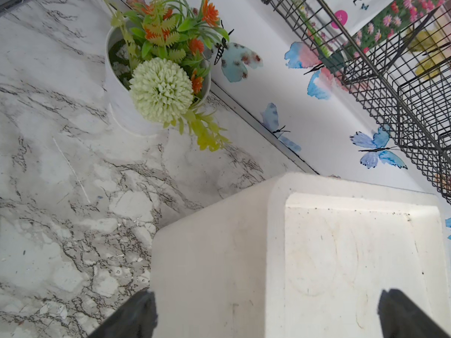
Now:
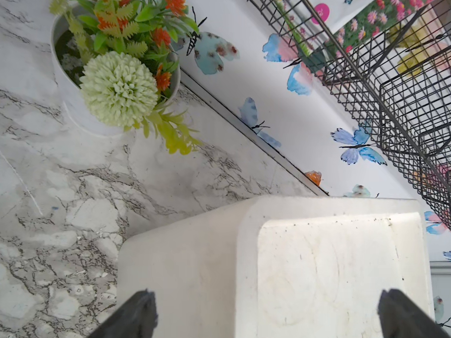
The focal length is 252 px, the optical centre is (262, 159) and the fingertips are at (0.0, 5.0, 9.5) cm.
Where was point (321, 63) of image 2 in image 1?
[340, 64]
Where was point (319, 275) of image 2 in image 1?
[339, 256]
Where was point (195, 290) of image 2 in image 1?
[228, 255]
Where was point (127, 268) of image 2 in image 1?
[160, 253]
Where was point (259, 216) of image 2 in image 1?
[286, 187]
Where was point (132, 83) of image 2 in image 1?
[173, 83]
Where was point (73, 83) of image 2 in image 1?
[123, 85]
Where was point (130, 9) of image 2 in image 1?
[173, 21]
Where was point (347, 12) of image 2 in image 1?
[364, 17]
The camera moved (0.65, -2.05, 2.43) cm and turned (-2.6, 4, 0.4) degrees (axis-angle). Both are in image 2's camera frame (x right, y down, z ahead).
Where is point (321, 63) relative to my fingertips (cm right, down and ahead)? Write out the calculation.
In image 1: (340, 64)
Lens distortion: small
Without the rotation = (340, 64) rotated by (2.6, -4, -0.4) degrees = (322, 52)
Shift in y = 52 − 63 = -11 px
Pixels from centre = 52 − 159 = -107 px
Depth = (focal length × move down − pixels from centre × move ahead) ÷ shift = (252 × (-2.05) − (-107) × 2.43) ÷ (-11) = (-516.6 − (-260.01)) ÷ (-11) = -256.59 ÷ (-11) = 23.3 cm
Right of the camera ≈ 5.5 cm
Down from the camera ≈ -8.3 cm
Offset = (right, down, depth) − fingertips = (5.5, -8.3, 23.3) − (0.0, 5.0, 9.5) = (5.5, -13.3, 13.8) cm
Would closing now pinch that exact spot? no
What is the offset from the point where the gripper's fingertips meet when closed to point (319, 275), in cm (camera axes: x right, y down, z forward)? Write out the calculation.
In image 1: (339, 256)
Lens distortion: small
Without the rotation = (339, 256) rotated by (2.6, -4, -0.4) degrees = (320, 241)
Shift in y = 241 − 275 = -34 px
Pixels from centre = 241 − 159 = 82 px
Depth = (focal length × move down − pixels from centre × move ahead) ÷ shift = (252 × (-2.05) − 82 × 2.43) ÷ (-34) = (-516.6 − 199.26) ÷ (-34) = -715.86 ÷ (-34) = 21.1 cm
Right of the camera ≈ 4.8 cm
Down from the camera ≈ 9.1 cm
Offset = (right, down, depth) − fingertips = (4.8, 9.1, 21.1) − (0.0, 5.0, 9.5) = (4.8, 4.1, 11.6) cm
Would closing now pinch that exact spot? no
